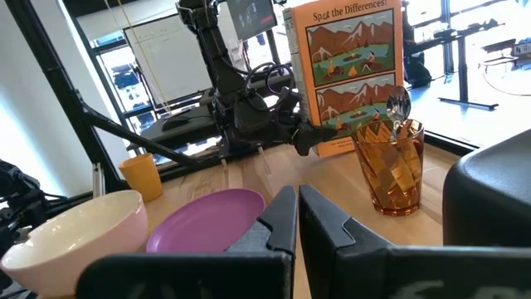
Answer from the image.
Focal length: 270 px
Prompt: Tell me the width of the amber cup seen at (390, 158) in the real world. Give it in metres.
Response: Probably around 0.072 m.

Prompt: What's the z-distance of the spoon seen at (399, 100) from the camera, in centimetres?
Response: Somewhere near 35.7 cm.

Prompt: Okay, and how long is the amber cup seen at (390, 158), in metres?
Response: I'd guess 0.131 m.

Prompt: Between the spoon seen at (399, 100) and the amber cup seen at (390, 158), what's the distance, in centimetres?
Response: It's about 8.7 cm.

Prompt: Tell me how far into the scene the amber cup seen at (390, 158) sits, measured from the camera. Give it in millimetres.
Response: Maybe 324 mm.

